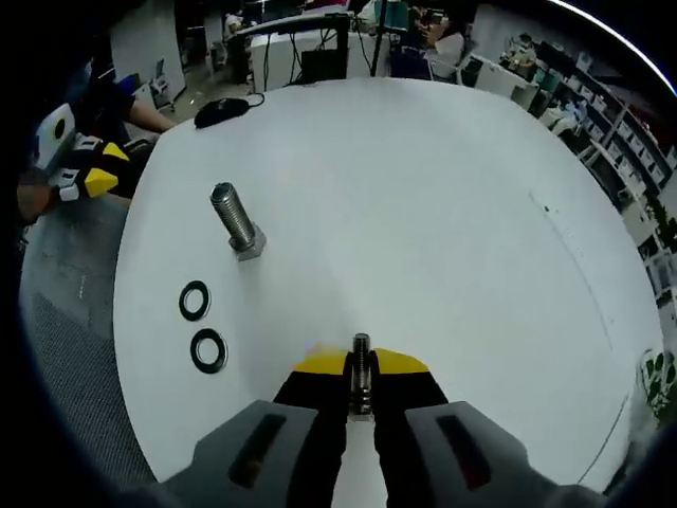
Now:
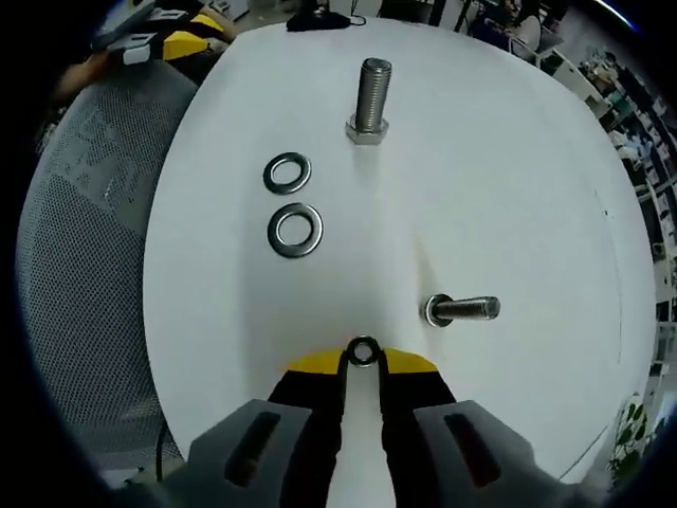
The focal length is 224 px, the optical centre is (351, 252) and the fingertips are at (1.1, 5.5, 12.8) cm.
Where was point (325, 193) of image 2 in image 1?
[224, 313]
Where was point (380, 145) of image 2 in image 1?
[261, 255]
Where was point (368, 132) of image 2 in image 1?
[248, 248]
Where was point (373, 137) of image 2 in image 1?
[253, 251]
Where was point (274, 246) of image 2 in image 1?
[198, 365]
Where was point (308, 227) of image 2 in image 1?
[217, 347]
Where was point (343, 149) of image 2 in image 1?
[231, 268]
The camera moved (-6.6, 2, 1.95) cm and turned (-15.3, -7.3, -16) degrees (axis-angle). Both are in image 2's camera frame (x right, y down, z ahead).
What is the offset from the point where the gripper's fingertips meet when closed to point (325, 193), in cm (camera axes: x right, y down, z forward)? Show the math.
Same point in image 1: (224, 313)
Lens distortion: too large to triangulate
Depth ≈ 14.6 cm
Right of the camera ≈ -1.8 cm
Down from the camera ≈ -4.0 cm
Offset = (right, down, depth) - fingertips = (-1.8, -4.0, 14.6) - (1.1, 5.5, 12.8) = (-2.9, -9.5, 1.8) cm
Between the fingers? no
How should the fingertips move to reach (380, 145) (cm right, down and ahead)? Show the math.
Same point in image 1: (261, 255)
Lens distortion: too large to triangulate
Depth ≈ 15.9 cm
Right of the camera ≈ 2.2 cm
Down from the camera ≈ -8.3 cm
Offset = (right, down, depth) - fingertips = (2.2, -8.3, 15.9) - (1.1, 5.5, 12.8) = (1.1, -13.8, 3.1) cm
Between the fingers? no
